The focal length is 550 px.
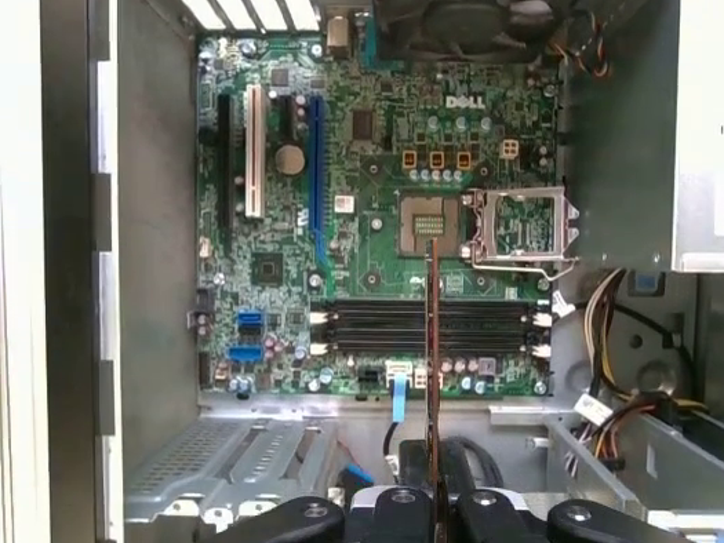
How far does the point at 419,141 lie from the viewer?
371 millimetres

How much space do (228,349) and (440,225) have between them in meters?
0.169

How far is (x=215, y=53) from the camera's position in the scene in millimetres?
377

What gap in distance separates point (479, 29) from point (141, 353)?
0.249 meters

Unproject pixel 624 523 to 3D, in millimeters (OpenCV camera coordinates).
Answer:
(50, 48, 99)

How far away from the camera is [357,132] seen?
371 millimetres

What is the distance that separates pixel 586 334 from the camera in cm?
37.5

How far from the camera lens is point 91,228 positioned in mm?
228

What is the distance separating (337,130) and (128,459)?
0.237m

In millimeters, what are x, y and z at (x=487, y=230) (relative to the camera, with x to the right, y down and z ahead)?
(84, -27, 362)

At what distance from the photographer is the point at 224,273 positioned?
1.249 feet

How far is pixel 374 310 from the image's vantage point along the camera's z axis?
37.0 cm

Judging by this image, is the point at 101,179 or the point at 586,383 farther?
the point at 586,383

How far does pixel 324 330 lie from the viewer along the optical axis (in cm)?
37.0

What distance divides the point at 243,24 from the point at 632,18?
0.236 m

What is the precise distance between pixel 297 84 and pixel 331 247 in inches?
4.42

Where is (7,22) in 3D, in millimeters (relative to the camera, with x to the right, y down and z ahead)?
(-246, -173, 397)

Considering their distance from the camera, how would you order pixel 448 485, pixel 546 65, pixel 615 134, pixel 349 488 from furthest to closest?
pixel 546 65 → pixel 349 488 → pixel 615 134 → pixel 448 485

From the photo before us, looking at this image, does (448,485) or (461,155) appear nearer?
(448,485)

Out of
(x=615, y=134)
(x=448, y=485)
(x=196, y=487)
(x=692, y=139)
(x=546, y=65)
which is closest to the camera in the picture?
(x=448, y=485)

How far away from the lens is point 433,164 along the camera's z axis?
1.196 ft

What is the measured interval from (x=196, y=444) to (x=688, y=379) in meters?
0.339

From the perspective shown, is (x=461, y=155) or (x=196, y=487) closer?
(x=196, y=487)
